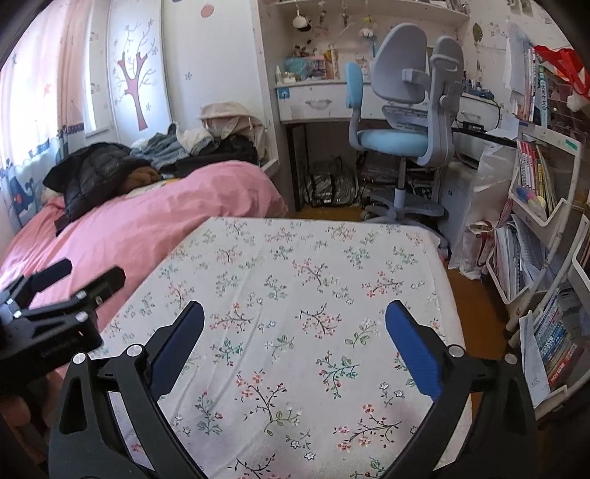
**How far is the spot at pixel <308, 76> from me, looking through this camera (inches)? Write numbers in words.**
Forty-two inches.

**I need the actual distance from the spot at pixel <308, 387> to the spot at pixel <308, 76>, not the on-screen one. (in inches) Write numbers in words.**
Fifty-six inches.

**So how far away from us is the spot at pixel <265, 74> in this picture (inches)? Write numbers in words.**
Thirty-three inches.

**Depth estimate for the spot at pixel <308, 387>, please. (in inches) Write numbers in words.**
Seven inches.

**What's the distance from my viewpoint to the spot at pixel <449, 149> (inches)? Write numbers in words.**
Twenty-two inches.

